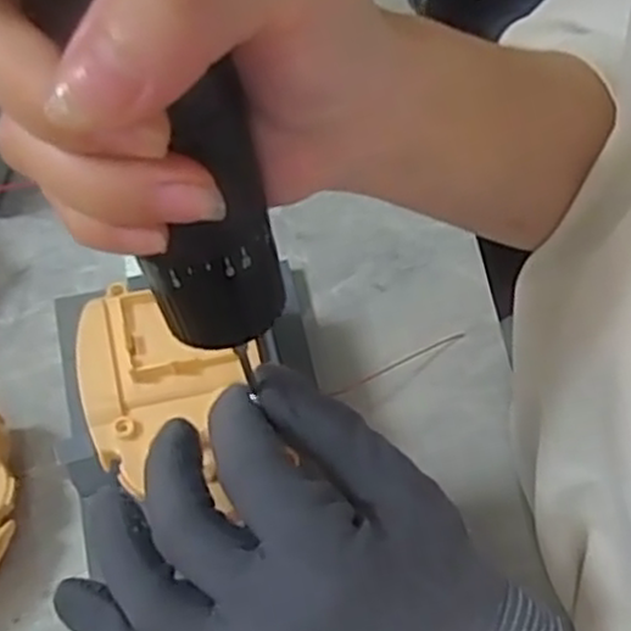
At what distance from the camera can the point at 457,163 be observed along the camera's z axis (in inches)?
9.88

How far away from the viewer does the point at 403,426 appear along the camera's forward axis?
0.366 m

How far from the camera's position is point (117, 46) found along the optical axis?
0.480 feet

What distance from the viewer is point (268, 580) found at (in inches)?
8.36

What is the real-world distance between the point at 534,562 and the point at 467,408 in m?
0.073

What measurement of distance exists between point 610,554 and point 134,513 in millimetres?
161

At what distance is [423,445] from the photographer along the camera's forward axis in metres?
0.363

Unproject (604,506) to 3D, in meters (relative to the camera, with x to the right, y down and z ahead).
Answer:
(0.095, 0.063, 0.270)

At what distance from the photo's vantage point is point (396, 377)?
1.228 feet

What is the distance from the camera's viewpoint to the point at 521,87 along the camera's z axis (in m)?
0.258

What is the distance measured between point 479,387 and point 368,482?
146 millimetres

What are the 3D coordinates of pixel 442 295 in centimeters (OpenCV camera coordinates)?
(6.0, -0.8, 39.8)

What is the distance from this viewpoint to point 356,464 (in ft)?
0.796

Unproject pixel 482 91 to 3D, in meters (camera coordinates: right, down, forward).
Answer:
(0.047, -0.061, 0.244)

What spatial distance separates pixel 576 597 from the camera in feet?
0.988

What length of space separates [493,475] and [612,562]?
8.7 cm
